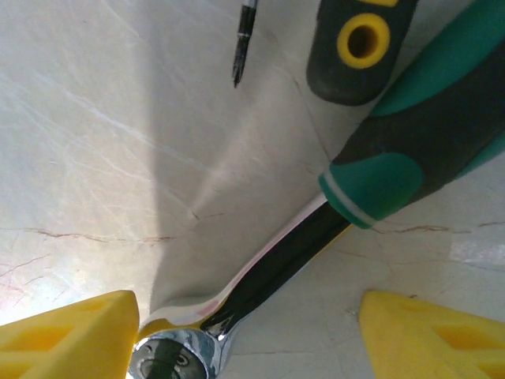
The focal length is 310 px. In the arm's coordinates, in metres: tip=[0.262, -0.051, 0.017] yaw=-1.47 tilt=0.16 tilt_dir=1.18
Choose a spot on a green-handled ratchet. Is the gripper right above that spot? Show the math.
Green-handled ratchet: at (371, 170)
Where the gripper would land: (250, 307)
Gap right in the image ≈ 0.026 m
Gap up in the image ≈ 0.049 m
Image right, in the arm's axes = (cos(yaw), sin(yaw)) = (cos(-1.47), sin(-1.47)) = (0.101, -0.995)
Image up, in the arm's axes = (-sin(yaw), cos(yaw)) = (0.995, 0.101)
Move = gap right × image right + gap up × image up = 0.026 × (0.101, -0.995) + 0.049 × (0.995, 0.101) = (0.051, -0.021) m
New position = tip + move = (0.262, -0.051) + (0.051, -0.021) = (0.313, -0.072) m
Distance to move = √(0.051² + (-0.021)²) = 0.055 m
Lined up (within 0.02 m)? 0.055 ≥ 0.02, so no
